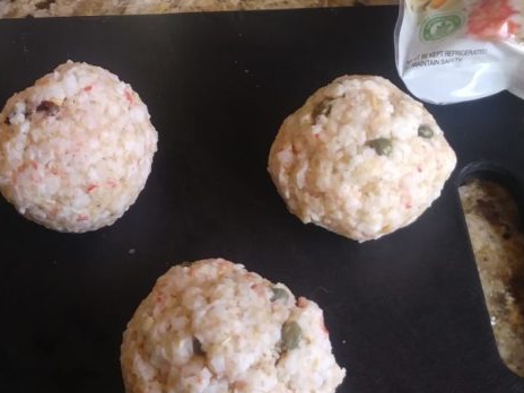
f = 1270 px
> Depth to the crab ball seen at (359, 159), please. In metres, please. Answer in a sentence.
The crab ball seen at (359, 159) has a depth from the camera of 0.427 m.
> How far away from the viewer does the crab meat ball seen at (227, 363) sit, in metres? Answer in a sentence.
The camera is separated from the crab meat ball seen at (227, 363) by 0.389 m.
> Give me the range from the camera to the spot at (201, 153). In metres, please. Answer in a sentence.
The spot at (201, 153) has a depth from the camera of 0.469 m.
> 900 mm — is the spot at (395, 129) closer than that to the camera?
Yes.
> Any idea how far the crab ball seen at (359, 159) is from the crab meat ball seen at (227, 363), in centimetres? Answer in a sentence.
The segment joining the crab ball seen at (359, 159) and the crab meat ball seen at (227, 363) has a length of 8.6 cm.
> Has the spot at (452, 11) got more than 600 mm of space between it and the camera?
No.
